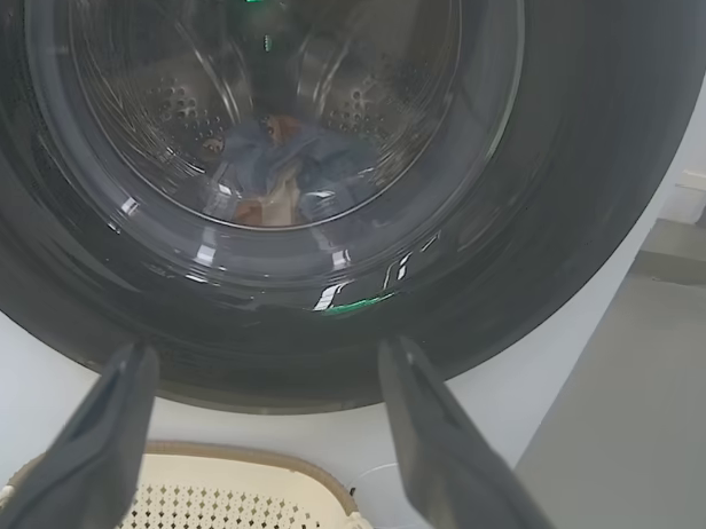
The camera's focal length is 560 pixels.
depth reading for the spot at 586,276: 14.9 inches
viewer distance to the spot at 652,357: 42.6 inches
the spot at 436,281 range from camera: 15.3 inches
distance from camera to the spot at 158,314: 14.8 inches
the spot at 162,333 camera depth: 14.9 inches
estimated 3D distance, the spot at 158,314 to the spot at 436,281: 7.6 inches
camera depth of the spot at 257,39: 14.1 inches
